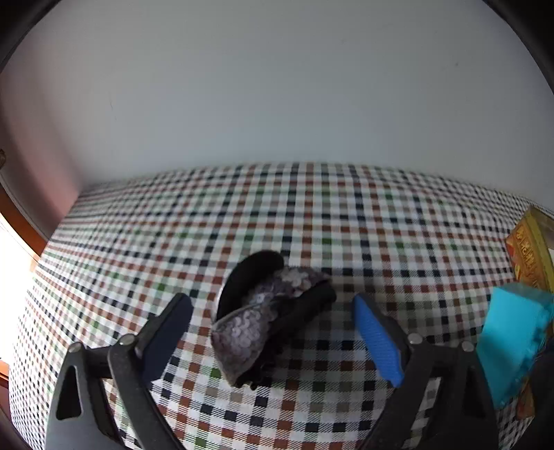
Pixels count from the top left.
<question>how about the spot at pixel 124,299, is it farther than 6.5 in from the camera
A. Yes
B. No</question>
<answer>A</answer>
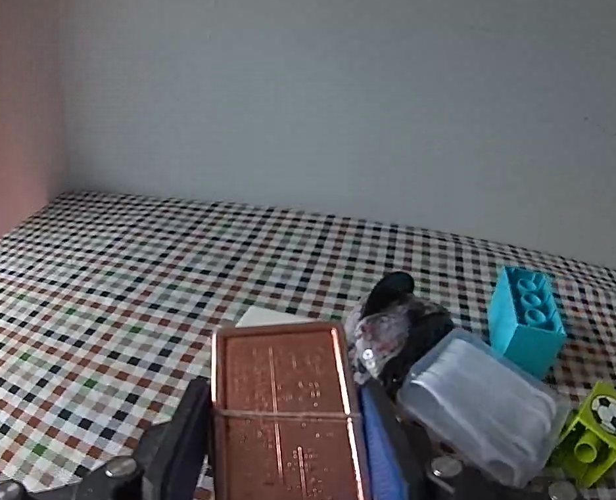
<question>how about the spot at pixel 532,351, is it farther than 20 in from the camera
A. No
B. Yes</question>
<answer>A</answer>
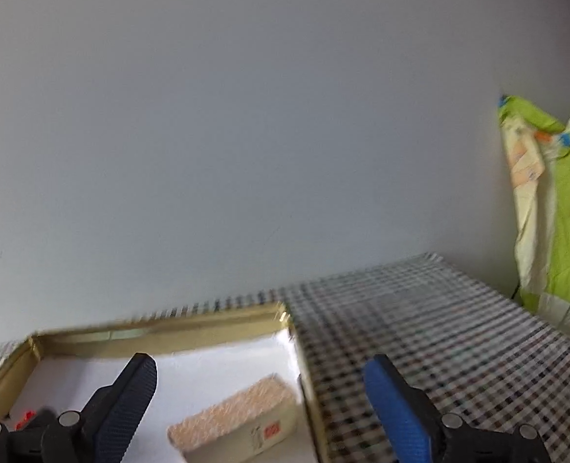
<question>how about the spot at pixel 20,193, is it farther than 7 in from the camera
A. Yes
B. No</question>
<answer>A</answer>
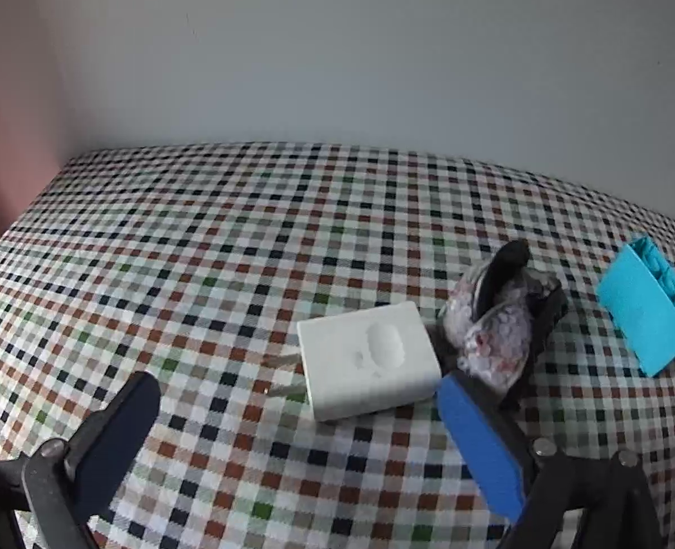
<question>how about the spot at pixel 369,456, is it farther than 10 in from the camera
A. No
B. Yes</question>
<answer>A</answer>
